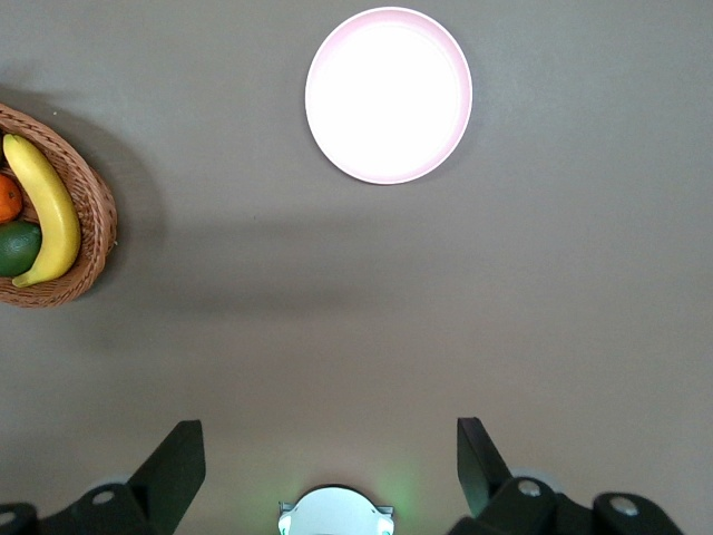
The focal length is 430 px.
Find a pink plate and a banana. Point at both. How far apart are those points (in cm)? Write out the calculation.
Pink plate: at (390, 86), depth ≈ 51.6 cm
Banana: at (33, 169), depth ≈ 52.9 cm
Offset across the image ≈ 45.1 cm
Depth offset = 52.9 - 51.6 = 1.3 cm
Straight-line distance = sqrt(offset across the image^2 + depth offset^2) = sqrt(45.1^2 + 1.3^2) = 45.1 cm
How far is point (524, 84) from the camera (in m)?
0.514
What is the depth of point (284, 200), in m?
0.568
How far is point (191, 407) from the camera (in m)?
0.661
